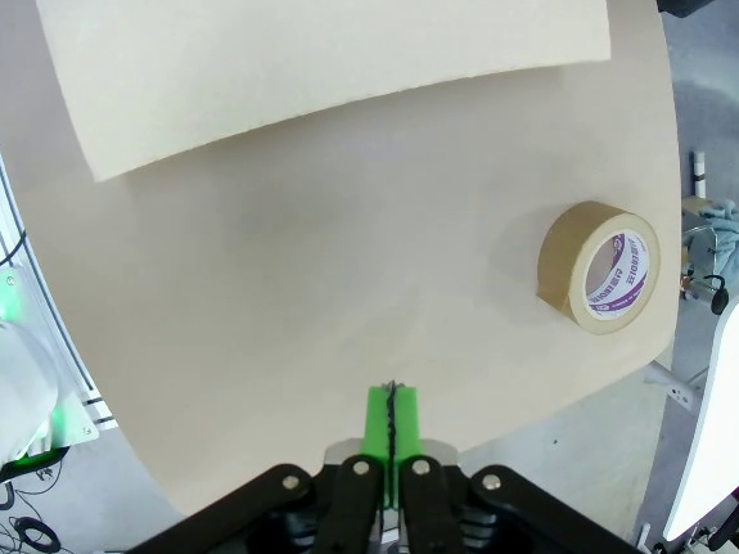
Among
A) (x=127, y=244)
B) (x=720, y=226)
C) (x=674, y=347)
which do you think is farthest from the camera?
(x=674, y=347)

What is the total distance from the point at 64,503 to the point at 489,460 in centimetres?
167.3

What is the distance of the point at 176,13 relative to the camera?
0.19m

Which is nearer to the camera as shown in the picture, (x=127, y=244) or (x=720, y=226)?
(x=127, y=244)

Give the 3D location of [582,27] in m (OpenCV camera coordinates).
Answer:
(0.131, -0.154, 0.232)

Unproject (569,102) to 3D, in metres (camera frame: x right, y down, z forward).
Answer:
(0.174, -0.152, 0.352)

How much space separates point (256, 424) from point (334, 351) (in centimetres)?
9.9

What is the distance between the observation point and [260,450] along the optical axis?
1.286 feet

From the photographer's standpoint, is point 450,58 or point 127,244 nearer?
point 450,58

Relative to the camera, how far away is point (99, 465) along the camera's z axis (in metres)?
1.28

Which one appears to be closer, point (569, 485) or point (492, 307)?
point (492, 307)

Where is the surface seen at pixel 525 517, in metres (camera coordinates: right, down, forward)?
(0.034, 0.052, 0.086)

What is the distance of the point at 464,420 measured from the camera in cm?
43.2

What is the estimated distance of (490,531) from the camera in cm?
9.5

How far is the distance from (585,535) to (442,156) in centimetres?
30.4

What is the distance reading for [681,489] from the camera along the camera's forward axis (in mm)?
679

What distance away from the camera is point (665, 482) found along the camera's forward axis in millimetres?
2226

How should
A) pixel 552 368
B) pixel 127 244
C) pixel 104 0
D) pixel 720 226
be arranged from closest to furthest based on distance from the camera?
pixel 104 0 < pixel 127 244 < pixel 552 368 < pixel 720 226

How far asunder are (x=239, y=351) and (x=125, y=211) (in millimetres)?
143

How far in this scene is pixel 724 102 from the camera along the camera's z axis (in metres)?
1.44

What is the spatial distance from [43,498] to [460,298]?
1762mm

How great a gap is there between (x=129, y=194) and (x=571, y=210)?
0.36 meters

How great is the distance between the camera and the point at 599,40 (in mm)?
237
